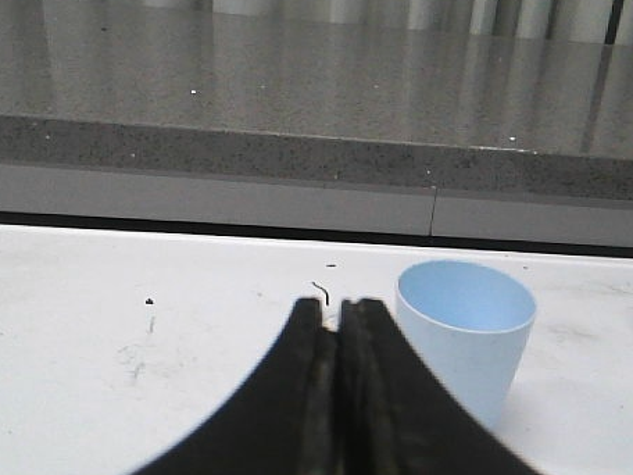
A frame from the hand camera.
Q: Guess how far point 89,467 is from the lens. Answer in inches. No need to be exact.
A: approx. 14in
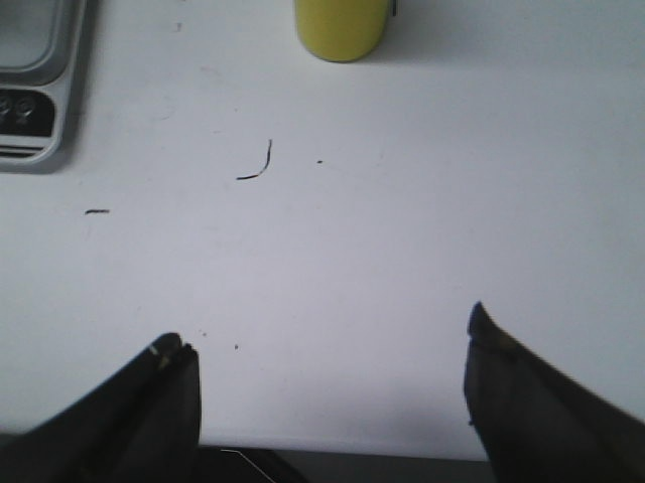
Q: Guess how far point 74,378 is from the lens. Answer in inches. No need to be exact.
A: approx. 12in
